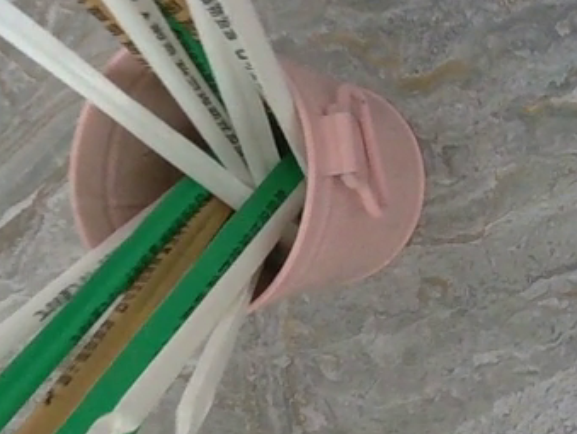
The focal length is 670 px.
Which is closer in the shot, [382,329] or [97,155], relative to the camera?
[97,155]

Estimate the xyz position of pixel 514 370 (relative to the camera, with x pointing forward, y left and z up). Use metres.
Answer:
(0.273, -0.094, -0.064)

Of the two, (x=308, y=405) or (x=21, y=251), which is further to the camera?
(x=21, y=251)

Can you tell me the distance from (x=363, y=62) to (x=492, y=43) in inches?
2.23

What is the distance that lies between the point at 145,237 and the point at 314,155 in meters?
0.07

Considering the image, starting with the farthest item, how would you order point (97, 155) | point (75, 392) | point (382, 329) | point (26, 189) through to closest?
point (26, 189), point (382, 329), point (97, 155), point (75, 392)

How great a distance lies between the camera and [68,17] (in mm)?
382

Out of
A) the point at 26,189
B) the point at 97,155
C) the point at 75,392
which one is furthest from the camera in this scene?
the point at 26,189

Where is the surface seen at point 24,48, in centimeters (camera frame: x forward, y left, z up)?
(20.9, 8.2, 5.2)

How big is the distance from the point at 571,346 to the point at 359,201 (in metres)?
0.11

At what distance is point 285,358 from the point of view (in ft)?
1.06

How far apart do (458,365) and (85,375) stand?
0.17 meters

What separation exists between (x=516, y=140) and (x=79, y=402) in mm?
197

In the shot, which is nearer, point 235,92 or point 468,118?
point 235,92

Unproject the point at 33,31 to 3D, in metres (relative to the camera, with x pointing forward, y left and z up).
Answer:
(0.207, 0.078, 0.057)

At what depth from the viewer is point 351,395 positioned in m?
0.31

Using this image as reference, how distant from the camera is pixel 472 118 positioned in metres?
0.28

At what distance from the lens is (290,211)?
0.747 ft

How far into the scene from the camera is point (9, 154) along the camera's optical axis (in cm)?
40.9

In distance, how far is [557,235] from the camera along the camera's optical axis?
0.27 meters

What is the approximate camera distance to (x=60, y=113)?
38.9 cm

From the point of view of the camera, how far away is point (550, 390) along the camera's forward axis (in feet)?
0.88

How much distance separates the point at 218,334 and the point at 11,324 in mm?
60
